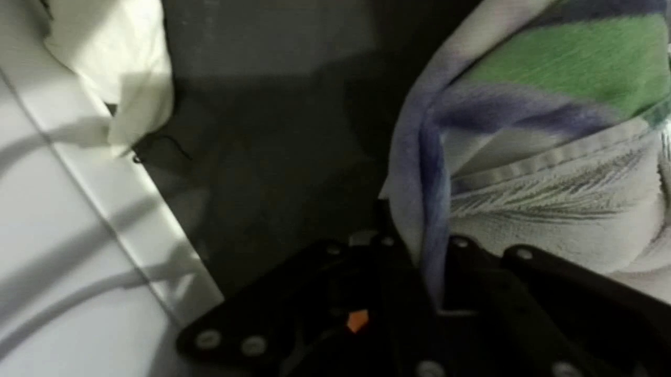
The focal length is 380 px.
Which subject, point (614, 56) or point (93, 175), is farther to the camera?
point (93, 175)

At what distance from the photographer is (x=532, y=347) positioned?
0.244ft

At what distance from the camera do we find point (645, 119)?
133 millimetres

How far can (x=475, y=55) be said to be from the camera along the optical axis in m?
0.133

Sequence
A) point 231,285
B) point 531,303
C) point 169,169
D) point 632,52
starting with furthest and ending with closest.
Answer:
point 231,285 > point 169,169 > point 632,52 > point 531,303

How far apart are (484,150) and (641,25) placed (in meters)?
0.061

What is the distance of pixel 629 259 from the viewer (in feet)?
0.500

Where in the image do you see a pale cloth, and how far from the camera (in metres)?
(130, 78), 0.164 metres

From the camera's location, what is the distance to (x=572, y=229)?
14.7cm

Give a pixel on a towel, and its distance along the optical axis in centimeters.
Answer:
[555, 214], 14.5 centimeters

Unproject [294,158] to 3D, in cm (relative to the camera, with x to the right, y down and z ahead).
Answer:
(-2.0, -1.4, 18.2)

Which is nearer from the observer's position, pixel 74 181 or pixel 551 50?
pixel 551 50

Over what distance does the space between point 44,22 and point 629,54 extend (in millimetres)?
229

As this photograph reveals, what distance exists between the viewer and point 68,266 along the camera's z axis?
0.521ft

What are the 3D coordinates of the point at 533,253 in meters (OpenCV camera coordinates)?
(0.062, 0.020, 0.120)

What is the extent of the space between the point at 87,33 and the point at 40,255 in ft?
0.303

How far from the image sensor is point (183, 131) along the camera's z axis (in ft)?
0.609

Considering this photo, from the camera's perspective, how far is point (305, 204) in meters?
0.195

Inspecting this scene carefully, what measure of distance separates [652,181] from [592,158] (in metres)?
0.028
